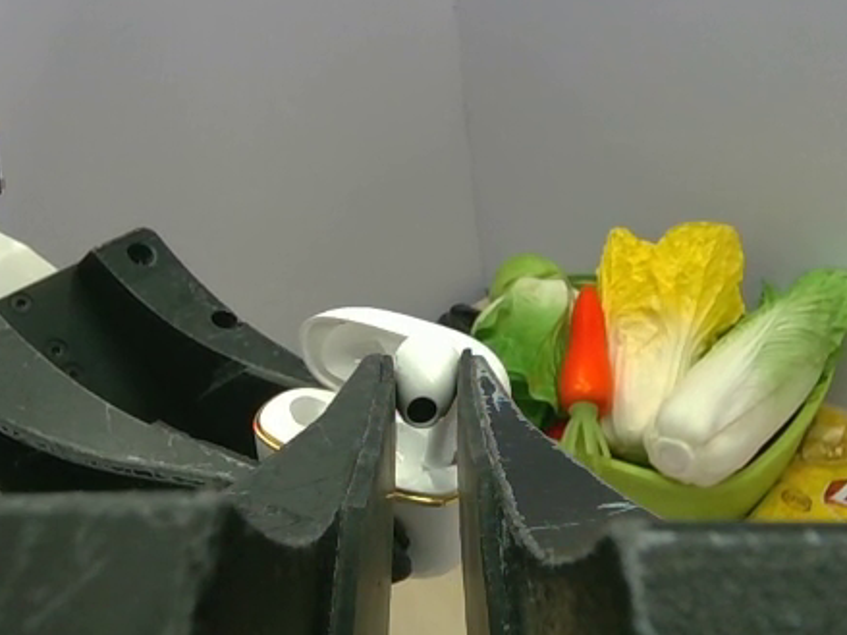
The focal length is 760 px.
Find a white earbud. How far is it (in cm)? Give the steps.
Pixel: (425, 359)
Endpoints: (426, 336), (426, 427)
Apparent size = 427 - 336 = 91 px
Real size: about 1.8 cm
Depth = focal length * real size / apparent size = 760 * 1.8 / 91 = 15.0 cm
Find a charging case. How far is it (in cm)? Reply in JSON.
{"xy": [338, 336], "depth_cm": 17.2}
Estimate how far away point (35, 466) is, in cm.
16.7
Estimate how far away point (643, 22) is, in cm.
76.4
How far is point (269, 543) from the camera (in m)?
0.04
